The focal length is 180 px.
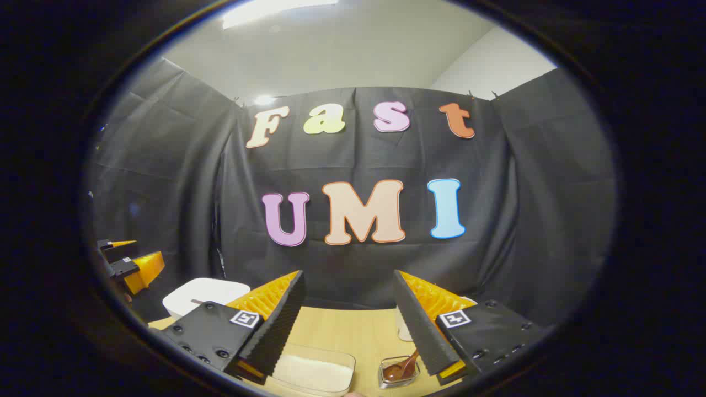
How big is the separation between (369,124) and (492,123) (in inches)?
34.16

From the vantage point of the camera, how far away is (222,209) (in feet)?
2.572

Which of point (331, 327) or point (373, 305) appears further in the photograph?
point (373, 305)

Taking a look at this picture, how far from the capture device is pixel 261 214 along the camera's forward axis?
85.7cm

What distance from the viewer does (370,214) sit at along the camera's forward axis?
0.812m

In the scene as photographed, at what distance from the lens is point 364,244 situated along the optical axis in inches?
31.41

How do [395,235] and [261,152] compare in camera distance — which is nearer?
[395,235]

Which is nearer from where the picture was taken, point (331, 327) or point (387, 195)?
point (331, 327)

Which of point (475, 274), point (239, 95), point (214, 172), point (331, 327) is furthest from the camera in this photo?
point (239, 95)

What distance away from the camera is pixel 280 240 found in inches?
33.02

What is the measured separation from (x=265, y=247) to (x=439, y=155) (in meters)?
1.055

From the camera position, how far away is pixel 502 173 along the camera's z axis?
28.02 inches

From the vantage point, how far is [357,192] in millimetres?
838

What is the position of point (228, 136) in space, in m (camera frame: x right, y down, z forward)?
(-0.770, -0.459, 0.839)

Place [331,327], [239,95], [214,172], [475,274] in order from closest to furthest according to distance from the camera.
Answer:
[331,327] → [475,274] → [214,172] → [239,95]

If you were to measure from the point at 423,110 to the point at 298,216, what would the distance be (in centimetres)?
100.3

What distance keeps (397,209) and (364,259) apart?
30.1 centimetres

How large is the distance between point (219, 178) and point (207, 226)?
0.324 metres

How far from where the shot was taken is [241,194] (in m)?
0.844

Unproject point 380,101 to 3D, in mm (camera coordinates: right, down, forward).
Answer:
(174, -713, 946)

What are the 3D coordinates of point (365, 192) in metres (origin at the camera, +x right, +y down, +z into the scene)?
(0.058, -0.051, 0.834)

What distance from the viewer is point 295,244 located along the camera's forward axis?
82.9 cm

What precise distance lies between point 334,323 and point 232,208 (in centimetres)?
80.4
